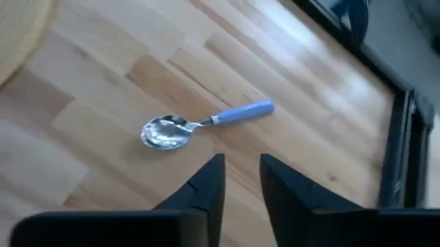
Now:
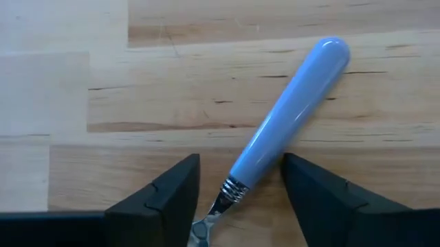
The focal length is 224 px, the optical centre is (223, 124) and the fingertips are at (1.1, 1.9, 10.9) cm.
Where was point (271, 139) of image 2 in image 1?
[236, 116]
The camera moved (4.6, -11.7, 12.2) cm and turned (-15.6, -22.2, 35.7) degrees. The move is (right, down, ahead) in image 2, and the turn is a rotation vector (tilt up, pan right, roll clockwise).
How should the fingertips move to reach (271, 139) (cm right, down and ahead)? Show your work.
Match in image 1: (236, 116)
Lens distortion: small
Without the rotation = (236, 116) rotated by (15.6, 22.2, -35.7) degrees = (298, 16)
Disparity in y = 16 - 139 = -123 px
Pixels from centre = 16 - 124 = -108 px
Depth = (focal length * move down - pixels from centre * move ahead) / disparity = (224 * (-11.7) - (-108) * 12.2) / (-123) = (-2620.8 - (-1317.6)) / (-123) = -1303.2 / (-123) = 10.6 cm
Right of the camera = (x - centre x) * depth / focal length = (271 - 223) * 10.6 / 224 = 2.3 cm
Down from the camera = (y - centre y) * depth / focal length = (139 - 124) * 10.6 / 224 = 0.7 cm
From the fingertips = (right, down, depth) - fingertips = (2.3, 0.7, 10.6) - (1.1, 1.9, 10.9) = (1.2, -1.2, -0.3) cm
Between the fingers? maybe
